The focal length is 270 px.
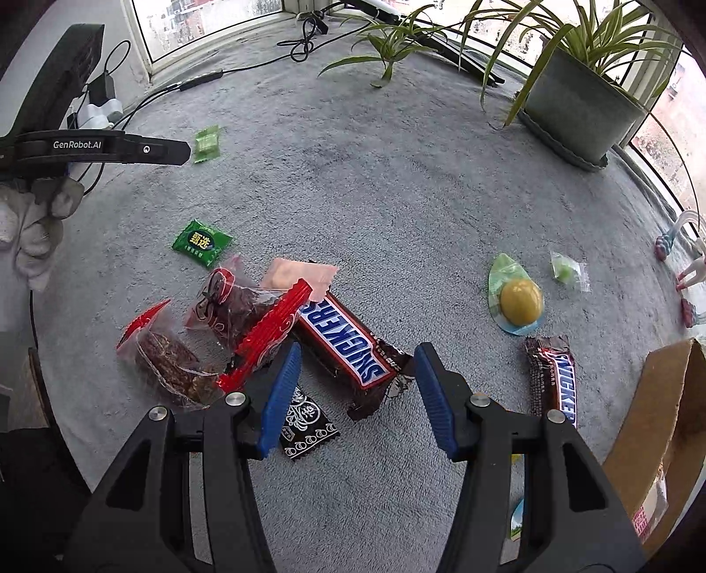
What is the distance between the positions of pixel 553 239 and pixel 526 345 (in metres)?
0.100

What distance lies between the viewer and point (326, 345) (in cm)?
11.9

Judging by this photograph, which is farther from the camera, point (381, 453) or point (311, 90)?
point (311, 90)

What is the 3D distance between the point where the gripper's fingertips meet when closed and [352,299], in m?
0.032

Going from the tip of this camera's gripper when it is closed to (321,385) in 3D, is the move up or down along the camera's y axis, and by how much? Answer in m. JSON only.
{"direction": "down", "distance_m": 0.018}

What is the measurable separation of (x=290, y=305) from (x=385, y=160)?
0.143m

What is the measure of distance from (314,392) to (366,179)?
144 mm

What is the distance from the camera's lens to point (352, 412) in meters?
0.115

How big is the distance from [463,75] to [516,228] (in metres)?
0.278

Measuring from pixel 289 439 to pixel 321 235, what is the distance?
118 mm

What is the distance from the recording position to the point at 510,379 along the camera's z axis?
5.14 inches

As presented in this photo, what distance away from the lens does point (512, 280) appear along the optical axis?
14.6 centimetres

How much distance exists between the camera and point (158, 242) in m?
0.163

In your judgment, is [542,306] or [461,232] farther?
[461,232]

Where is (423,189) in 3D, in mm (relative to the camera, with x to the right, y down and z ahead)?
(49, -64, 184)

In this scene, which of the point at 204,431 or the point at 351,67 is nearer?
the point at 204,431

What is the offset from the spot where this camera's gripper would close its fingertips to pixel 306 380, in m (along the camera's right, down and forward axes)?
(-0.026, 0.016, 0.002)

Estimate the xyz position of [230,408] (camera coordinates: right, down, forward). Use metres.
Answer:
(-0.037, 0.039, 0.069)

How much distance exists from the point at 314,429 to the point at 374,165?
0.180m

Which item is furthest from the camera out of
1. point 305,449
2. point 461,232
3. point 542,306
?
point 461,232

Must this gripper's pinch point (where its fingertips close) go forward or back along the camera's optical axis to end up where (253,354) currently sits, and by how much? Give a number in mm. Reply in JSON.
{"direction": "back", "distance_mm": 29}

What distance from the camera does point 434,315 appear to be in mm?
146

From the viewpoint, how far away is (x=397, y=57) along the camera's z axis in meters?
0.240

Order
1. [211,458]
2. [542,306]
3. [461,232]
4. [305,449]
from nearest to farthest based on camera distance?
1. [211,458]
2. [305,449]
3. [542,306]
4. [461,232]

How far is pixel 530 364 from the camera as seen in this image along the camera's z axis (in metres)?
0.130

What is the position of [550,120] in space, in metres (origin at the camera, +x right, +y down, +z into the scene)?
(0.220, -0.178, 0.207)

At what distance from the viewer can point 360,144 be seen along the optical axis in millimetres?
202
